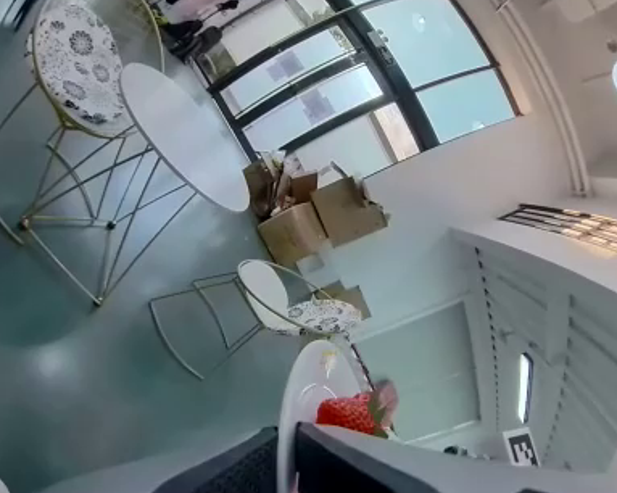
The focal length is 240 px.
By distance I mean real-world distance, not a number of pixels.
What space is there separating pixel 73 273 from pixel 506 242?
11.450ft

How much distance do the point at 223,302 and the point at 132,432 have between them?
981 mm

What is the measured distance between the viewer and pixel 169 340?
93.2 centimetres

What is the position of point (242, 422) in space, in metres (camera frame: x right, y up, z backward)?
(-0.346, -0.923, -1.035)

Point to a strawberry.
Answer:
[347,411]

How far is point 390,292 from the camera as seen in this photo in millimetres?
3836

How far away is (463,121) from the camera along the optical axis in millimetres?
3590

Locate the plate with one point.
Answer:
(308, 416)

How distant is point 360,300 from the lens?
3.838m

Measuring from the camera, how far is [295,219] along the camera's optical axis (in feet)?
9.091

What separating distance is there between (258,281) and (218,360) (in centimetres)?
53.7

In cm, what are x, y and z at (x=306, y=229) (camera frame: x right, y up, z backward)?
(-1.8, 20.0, -290.7)

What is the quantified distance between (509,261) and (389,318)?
6.954 feet

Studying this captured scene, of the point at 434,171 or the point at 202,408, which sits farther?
the point at 434,171

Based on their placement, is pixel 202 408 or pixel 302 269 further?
pixel 302 269

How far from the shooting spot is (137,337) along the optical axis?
79.1cm

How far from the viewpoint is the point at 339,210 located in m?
3.171

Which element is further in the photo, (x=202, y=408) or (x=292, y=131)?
(x=292, y=131)

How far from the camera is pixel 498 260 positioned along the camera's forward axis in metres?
2.897
